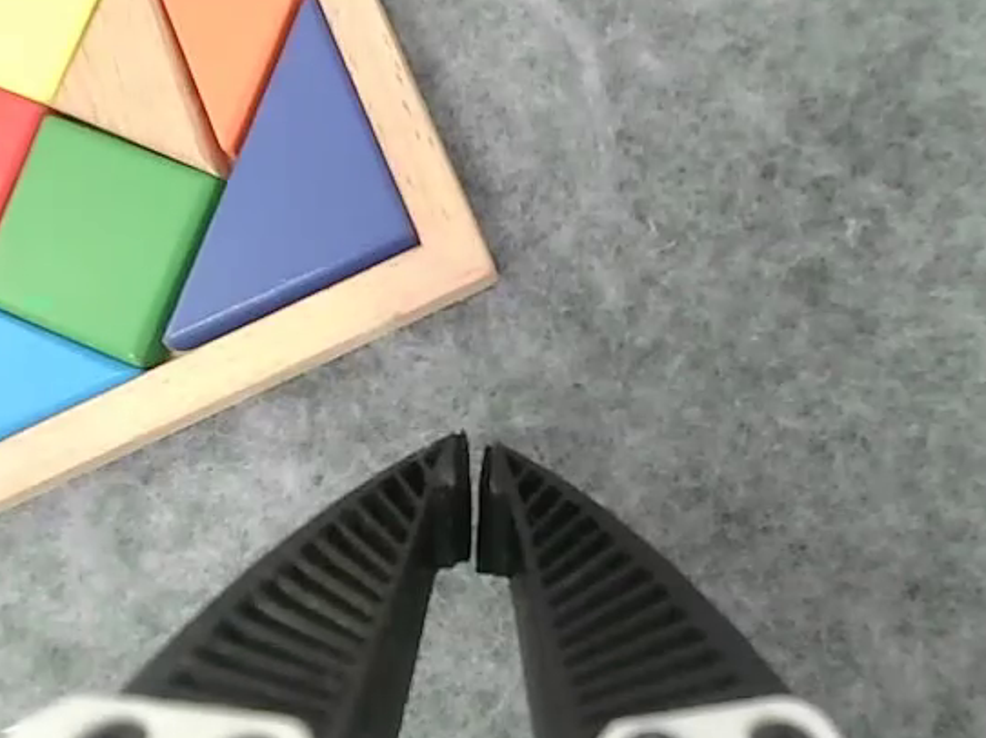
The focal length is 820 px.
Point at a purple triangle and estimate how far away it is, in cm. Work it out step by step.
Location: (297, 195)
Edges: (233, 169), (413, 244)
Size in pixels = √((413 − 233)² + (244 − 169)²) = 195 px
Physical size ≈ 3.4 cm
Depth = focal length × physical size ÷ size in pixels = 820 × 3.4 ÷ 195 = 14.3 cm
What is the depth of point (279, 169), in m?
0.139
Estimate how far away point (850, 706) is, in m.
0.127
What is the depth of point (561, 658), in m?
0.085
